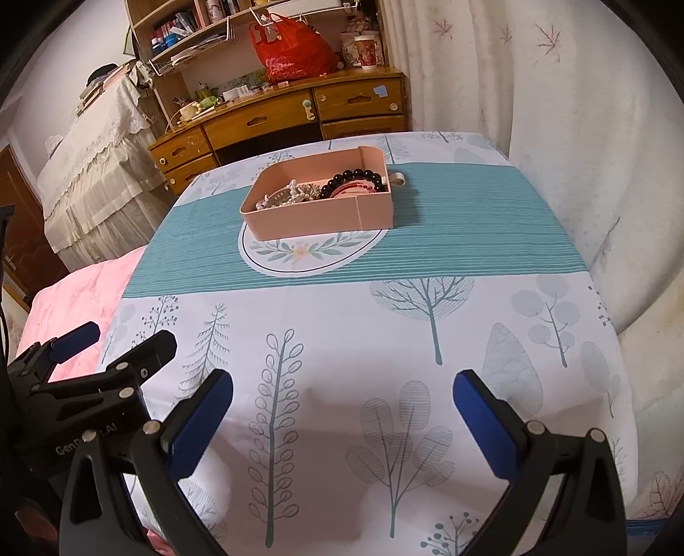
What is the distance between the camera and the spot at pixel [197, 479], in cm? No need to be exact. 16 cm.
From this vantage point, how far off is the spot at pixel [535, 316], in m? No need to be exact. 0.19 m.
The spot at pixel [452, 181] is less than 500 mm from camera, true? Yes.
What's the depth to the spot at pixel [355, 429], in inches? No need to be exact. 7 in.
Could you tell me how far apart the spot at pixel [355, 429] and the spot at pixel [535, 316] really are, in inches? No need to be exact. 7 in.
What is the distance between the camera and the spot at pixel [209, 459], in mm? 171 mm.
